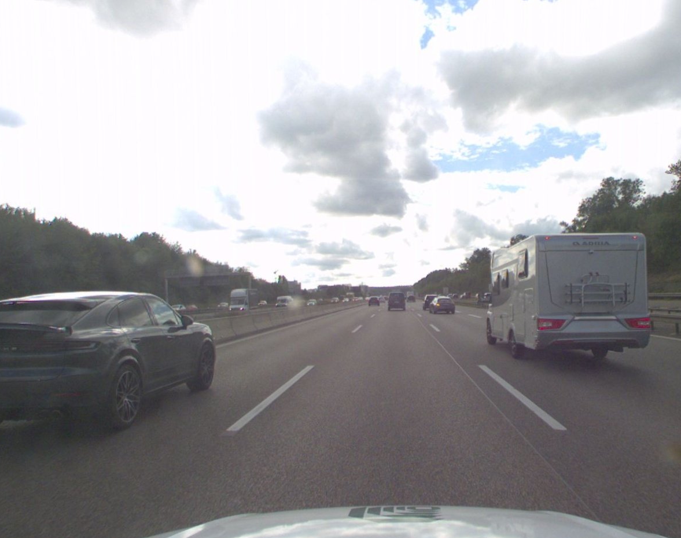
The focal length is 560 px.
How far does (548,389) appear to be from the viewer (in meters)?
8.57

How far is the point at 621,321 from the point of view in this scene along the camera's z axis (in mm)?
9749

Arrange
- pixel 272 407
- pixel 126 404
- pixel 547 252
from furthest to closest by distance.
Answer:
pixel 547 252, pixel 272 407, pixel 126 404

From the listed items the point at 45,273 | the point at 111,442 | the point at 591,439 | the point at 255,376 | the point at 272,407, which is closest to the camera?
the point at 591,439

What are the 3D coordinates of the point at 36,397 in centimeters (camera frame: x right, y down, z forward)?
(-269, 114, 525)

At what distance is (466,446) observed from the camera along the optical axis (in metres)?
5.44

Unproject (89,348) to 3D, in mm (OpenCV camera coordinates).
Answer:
(-2668, 859, 6283)

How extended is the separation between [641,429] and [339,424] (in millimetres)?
3417

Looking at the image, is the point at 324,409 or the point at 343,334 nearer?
the point at 324,409

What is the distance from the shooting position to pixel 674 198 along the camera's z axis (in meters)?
66.2

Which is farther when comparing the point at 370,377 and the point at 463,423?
the point at 370,377

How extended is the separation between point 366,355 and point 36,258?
3071 inches

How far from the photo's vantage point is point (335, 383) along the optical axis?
10023mm

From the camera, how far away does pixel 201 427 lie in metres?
6.81

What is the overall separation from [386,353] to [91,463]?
10.2 m

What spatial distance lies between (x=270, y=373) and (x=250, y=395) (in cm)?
263

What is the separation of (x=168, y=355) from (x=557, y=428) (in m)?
5.40

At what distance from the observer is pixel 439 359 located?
1302cm

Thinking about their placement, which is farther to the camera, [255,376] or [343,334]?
[343,334]

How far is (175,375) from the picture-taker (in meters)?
8.43

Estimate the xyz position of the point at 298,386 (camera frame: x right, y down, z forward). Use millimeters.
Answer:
(-680, 2000, 9654)

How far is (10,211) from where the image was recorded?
7727 centimetres

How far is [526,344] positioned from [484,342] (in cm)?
589
